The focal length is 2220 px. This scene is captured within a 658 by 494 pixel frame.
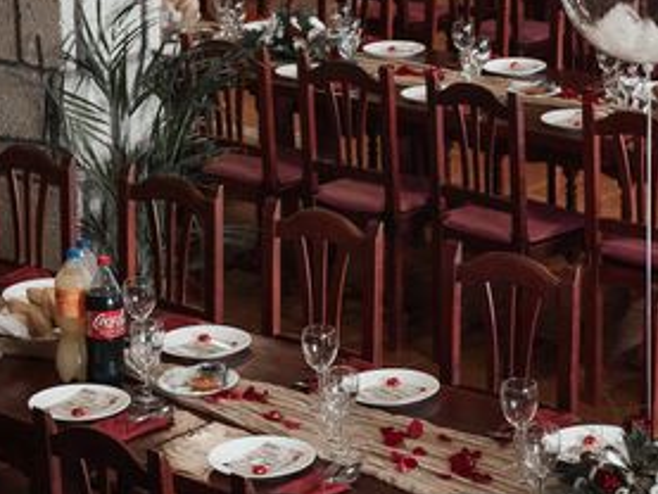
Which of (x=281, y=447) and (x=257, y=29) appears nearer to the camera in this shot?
(x=281, y=447)

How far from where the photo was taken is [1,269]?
6.63 metres

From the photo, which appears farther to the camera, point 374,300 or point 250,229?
point 250,229

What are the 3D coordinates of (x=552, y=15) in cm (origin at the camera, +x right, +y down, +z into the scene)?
(95, -99, 940)

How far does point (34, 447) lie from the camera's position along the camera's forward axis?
192 inches

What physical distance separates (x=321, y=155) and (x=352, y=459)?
13.2 feet

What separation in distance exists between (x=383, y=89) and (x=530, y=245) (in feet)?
2.62

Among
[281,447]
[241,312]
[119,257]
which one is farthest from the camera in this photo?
[241,312]

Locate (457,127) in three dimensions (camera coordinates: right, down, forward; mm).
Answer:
(463, -433, 7986)

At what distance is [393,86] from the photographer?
779 centimetres

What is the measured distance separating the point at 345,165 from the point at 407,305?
26.2 inches

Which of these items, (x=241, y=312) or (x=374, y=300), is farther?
(x=241, y=312)

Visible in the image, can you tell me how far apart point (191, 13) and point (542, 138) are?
2034mm

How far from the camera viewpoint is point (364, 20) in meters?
9.91

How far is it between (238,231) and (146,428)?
3.86 metres

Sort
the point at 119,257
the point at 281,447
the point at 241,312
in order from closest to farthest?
the point at 281,447 → the point at 119,257 → the point at 241,312

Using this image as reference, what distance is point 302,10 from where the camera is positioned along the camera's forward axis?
908 cm

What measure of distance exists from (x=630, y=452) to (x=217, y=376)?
4.10ft

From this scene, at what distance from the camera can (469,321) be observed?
27.6 feet

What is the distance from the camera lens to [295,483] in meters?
4.99

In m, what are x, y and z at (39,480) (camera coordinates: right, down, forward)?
(-0.64, 0.51, 4.93)

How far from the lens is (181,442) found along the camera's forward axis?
5.28 m

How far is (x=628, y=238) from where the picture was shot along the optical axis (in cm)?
743
